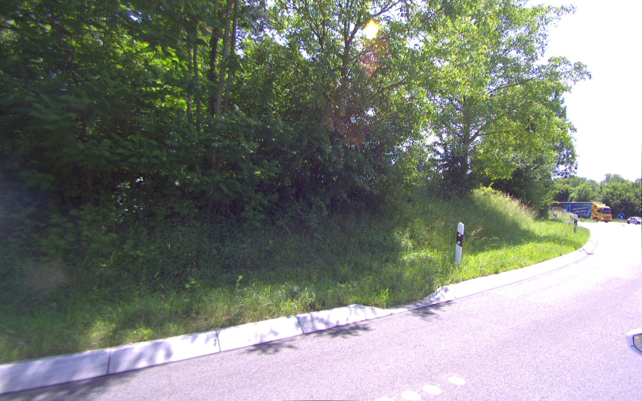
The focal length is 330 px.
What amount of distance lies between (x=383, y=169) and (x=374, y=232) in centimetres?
199

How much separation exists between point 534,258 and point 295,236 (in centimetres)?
627

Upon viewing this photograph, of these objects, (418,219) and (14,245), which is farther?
(418,219)

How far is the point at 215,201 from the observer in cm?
810

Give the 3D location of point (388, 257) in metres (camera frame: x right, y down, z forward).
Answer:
(1.70, 1.38, 8.67)

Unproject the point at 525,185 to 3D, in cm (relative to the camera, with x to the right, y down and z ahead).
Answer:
(1777, -145, 2897)

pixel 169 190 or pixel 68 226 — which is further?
pixel 169 190

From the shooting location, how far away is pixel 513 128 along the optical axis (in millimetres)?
17648

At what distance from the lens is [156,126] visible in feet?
21.1

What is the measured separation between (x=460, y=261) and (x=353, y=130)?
13.9 feet

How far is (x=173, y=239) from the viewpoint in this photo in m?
6.57

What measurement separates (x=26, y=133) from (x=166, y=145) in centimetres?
214

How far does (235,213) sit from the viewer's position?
8438 millimetres

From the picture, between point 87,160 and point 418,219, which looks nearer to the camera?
point 87,160

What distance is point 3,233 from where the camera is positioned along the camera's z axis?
6.01m

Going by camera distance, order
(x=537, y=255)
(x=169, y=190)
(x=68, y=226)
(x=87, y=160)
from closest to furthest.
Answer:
(x=87, y=160) → (x=68, y=226) → (x=169, y=190) → (x=537, y=255)

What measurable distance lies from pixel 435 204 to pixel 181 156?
34.5 feet

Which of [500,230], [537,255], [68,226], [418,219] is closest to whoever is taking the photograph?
[68,226]

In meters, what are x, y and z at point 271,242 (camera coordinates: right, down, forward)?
(-1.25, 0.92, 7.93)

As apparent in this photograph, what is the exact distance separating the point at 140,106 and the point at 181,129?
0.95m

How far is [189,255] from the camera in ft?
21.3

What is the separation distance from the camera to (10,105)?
5668 mm

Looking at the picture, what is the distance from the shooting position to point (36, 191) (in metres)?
6.36
